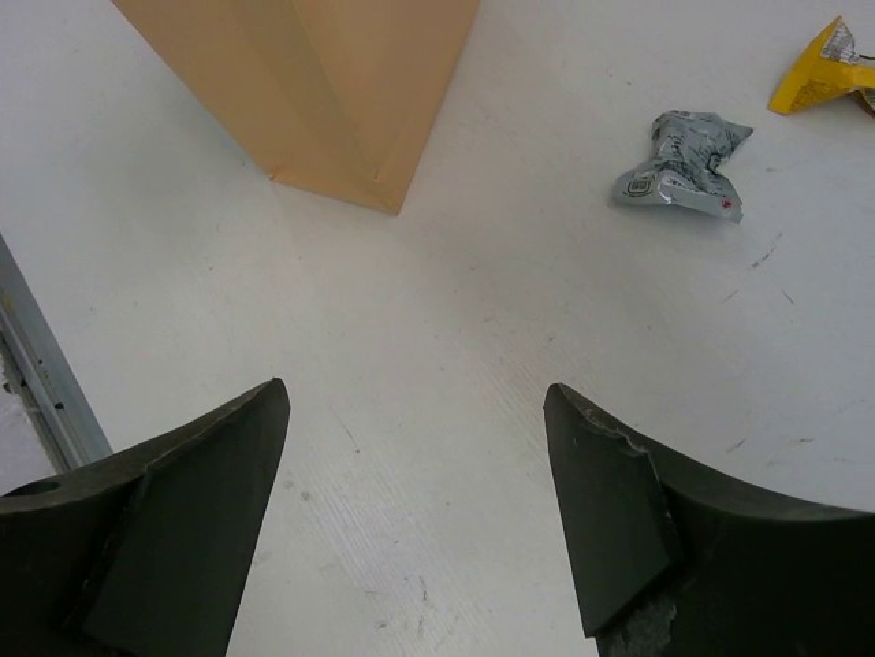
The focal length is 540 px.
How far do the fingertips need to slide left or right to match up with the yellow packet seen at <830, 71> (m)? It's 0.274m right.
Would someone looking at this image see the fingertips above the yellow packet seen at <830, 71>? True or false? False.
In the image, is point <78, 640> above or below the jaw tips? Point <78, 640> appears below the jaw tips in the image.
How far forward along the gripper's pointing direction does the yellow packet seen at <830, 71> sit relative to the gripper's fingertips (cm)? About 29.0cm, forward only.
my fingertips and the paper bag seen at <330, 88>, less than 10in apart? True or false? true
